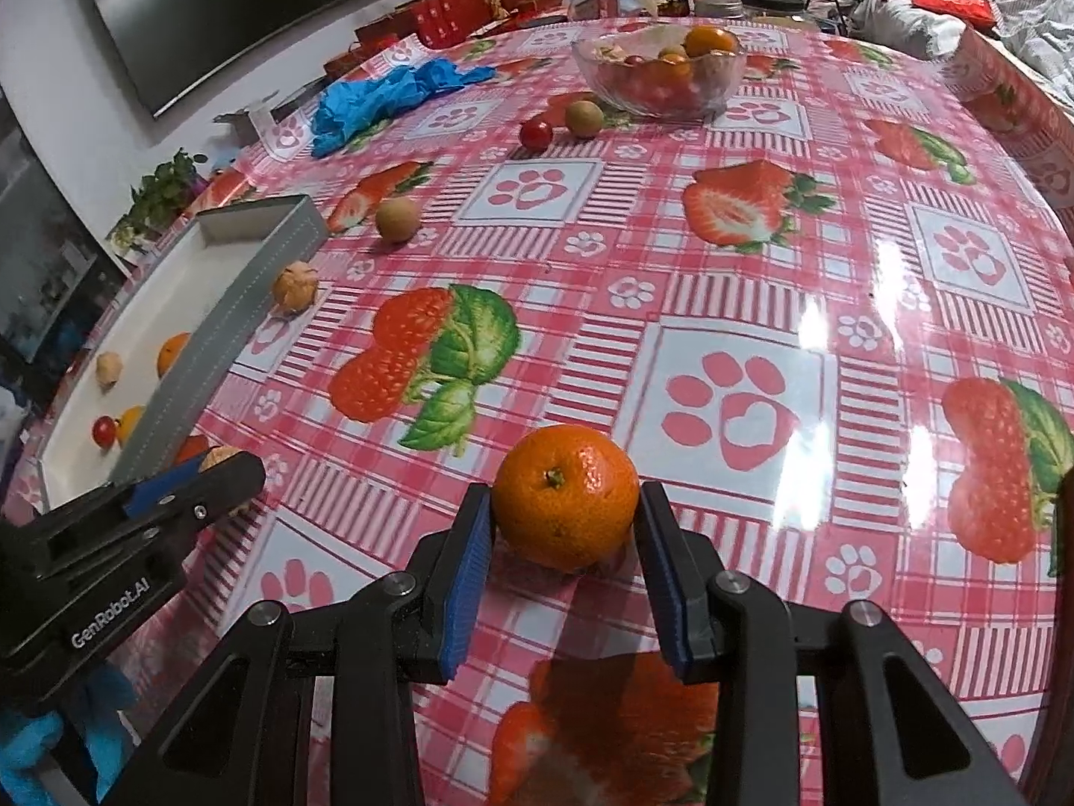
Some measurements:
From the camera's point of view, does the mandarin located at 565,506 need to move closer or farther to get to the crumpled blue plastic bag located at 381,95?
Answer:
Farther
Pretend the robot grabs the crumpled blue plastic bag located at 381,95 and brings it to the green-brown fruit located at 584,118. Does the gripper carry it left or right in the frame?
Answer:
Right
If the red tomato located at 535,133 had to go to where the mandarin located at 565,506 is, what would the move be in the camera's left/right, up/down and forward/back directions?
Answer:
Right 1.8 cm, down 18.9 cm, back 16.4 cm
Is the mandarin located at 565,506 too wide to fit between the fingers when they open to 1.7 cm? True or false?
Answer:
True
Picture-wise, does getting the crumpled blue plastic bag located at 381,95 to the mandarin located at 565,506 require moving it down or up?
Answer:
Down
